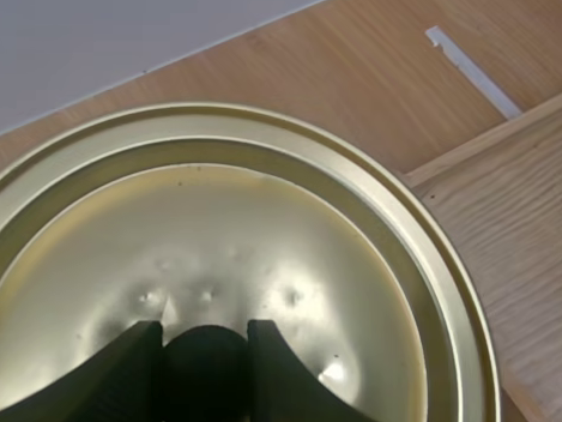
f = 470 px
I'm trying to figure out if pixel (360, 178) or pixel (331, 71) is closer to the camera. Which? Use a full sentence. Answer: Looking at pixel (360, 178) and pixel (331, 71), the camera sits closer to pixel (360, 178).
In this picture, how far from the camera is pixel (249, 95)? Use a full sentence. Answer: Pixel (249, 95) sits 29.3 centimeters from the camera.
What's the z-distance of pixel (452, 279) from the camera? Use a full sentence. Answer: The z-distance from the camera to pixel (452, 279) is 14.9 centimeters.
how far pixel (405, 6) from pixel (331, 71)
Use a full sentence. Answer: distance from pixel (405, 6) to pixel (331, 71) is roughly 8.3 centimeters
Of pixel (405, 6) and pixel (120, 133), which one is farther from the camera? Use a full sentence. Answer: Out of pixel (120, 133) and pixel (405, 6), the one further from the camera is pixel (405, 6).
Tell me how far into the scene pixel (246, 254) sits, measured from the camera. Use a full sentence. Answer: The distance from the camera to pixel (246, 254) is 15.1 centimeters.
